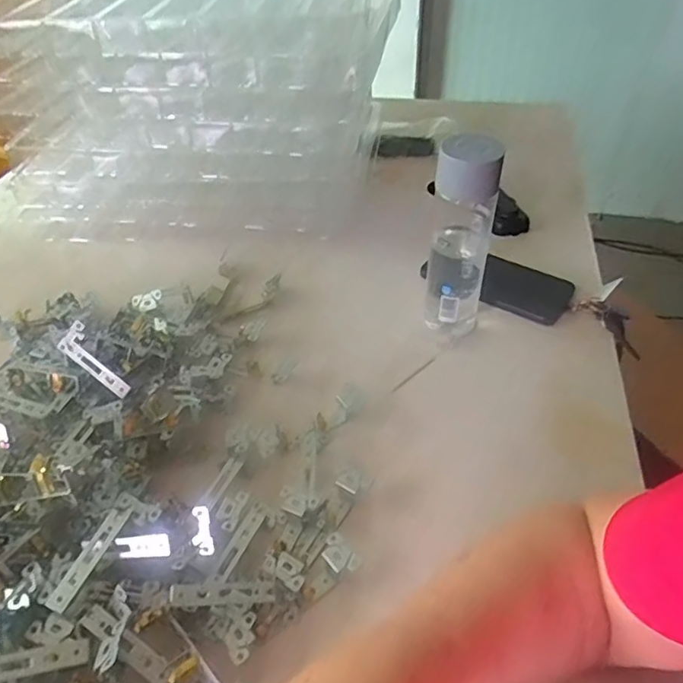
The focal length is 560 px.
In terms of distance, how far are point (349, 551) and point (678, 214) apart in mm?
2462

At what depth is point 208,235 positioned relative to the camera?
2.348 feet

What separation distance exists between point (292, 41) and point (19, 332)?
0.422 metres

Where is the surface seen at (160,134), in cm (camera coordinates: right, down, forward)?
(-20.8, -23.7, 63.6)

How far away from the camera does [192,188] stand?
676mm

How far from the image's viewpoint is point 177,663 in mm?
346

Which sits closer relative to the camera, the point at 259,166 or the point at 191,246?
the point at 259,166

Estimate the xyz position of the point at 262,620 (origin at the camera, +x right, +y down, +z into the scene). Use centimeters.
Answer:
(-5.5, 19.5, 38.8)

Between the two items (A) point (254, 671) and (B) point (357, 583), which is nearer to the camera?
(A) point (254, 671)

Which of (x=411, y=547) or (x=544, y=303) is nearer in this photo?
(x=411, y=547)

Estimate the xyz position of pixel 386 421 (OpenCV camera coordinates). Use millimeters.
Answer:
(43, 76, 526)

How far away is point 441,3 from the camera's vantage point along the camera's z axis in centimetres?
175.4

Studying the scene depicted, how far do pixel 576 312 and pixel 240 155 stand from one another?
41.6cm

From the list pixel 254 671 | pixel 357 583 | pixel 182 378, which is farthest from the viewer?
pixel 182 378

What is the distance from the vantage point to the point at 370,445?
1.640 feet

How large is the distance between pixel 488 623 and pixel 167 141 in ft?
1.931

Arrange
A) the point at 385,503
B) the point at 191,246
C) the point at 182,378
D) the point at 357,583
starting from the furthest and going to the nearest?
the point at 191,246
the point at 182,378
the point at 385,503
the point at 357,583

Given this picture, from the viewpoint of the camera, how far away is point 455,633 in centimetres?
25.9

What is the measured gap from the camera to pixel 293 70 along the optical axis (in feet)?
1.843

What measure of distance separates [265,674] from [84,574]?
137mm

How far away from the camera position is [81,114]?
0.630 metres

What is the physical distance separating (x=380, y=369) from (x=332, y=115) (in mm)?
279

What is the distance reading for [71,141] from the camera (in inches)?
25.90
